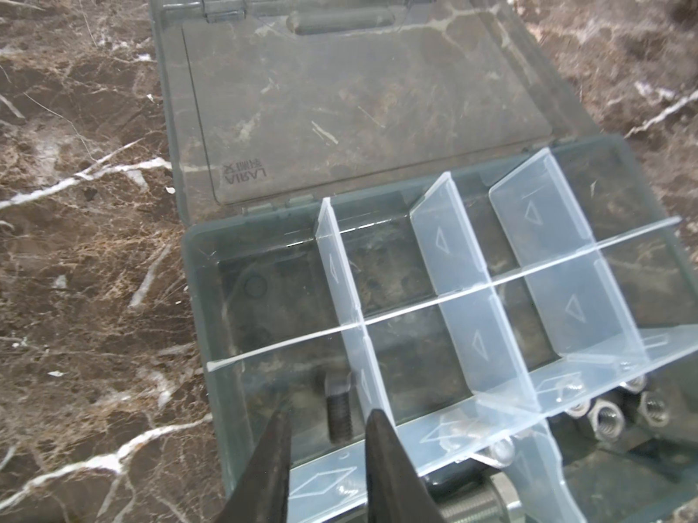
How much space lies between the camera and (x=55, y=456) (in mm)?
148

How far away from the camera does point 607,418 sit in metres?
0.21

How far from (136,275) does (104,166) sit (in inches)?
3.02

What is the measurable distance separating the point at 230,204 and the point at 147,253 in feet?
0.20

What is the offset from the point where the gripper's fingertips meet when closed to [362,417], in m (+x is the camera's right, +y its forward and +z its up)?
(0.015, 0.089, -0.039)

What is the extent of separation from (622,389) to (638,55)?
32.2 centimetres

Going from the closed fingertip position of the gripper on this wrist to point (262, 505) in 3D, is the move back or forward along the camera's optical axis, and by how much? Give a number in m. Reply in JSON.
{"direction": "back", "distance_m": 0.035}

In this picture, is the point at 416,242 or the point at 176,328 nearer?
the point at 176,328

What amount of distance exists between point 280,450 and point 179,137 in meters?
0.21

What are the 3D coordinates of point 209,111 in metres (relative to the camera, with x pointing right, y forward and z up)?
(-0.105, 0.212, 0.105)

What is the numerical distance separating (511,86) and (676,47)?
8.81 inches

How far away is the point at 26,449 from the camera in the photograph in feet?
0.48

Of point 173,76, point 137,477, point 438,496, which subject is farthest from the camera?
point 173,76

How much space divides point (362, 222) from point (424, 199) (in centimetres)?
4.4

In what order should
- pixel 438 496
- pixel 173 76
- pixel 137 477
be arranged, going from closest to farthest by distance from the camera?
pixel 137 477 < pixel 438 496 < pixel 173 76

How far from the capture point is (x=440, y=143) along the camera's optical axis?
9.77 inches

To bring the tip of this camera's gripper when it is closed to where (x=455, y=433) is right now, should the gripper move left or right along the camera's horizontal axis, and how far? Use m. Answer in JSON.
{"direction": "right", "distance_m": 0.062}

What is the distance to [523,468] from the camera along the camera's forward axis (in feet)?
0.56

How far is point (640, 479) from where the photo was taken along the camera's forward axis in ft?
0.60

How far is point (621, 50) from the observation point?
32.3 cm

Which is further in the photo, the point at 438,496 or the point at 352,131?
the point at 352,131

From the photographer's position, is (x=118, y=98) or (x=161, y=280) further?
(x=118, y=98)

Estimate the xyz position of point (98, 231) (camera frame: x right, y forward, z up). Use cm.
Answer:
(-16.2, 17.8, 1.8)

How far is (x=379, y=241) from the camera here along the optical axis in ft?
0.70

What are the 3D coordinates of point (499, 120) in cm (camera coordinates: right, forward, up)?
(13.0, 26.6, 11.5)

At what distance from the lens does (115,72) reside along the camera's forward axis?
0.673ft

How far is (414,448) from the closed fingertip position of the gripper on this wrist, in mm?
79
